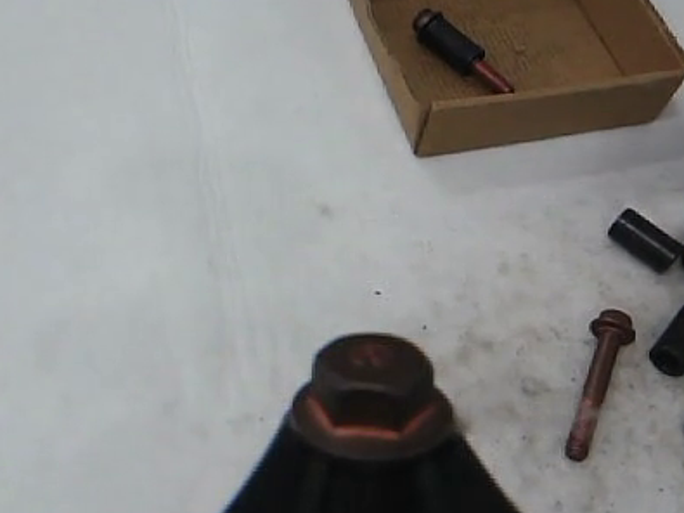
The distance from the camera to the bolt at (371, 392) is 10.2 cm.
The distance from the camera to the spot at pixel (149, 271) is 40.3 cm.
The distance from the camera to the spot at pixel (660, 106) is 48.6 cm.
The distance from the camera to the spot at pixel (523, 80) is 50.3 cm.
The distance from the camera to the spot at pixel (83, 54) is 47.7 cm.
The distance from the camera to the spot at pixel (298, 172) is 44.7 cm.
